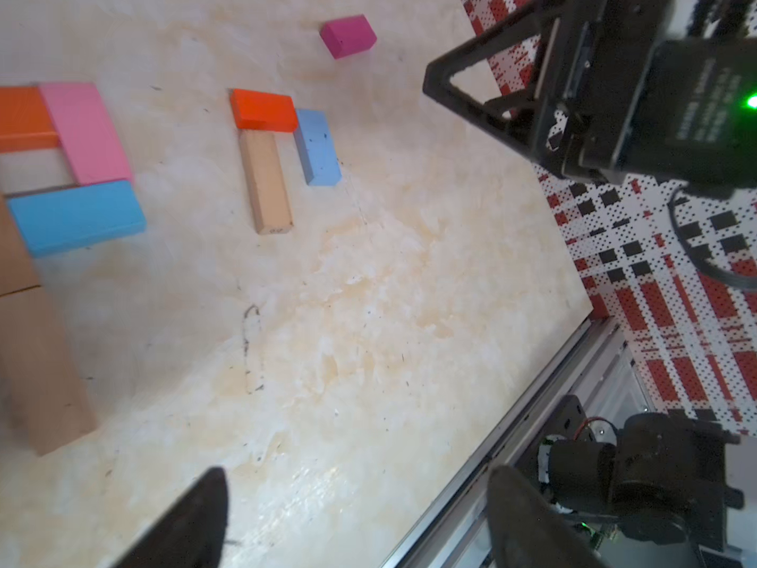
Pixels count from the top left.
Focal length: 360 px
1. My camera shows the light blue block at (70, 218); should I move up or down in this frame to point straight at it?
up
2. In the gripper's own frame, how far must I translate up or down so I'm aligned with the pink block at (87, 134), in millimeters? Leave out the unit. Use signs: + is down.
-67
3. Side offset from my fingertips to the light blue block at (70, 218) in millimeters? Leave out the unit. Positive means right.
-159
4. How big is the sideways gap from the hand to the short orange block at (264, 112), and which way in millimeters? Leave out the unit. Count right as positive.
-74
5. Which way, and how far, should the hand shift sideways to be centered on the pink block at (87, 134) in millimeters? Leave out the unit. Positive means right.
-159
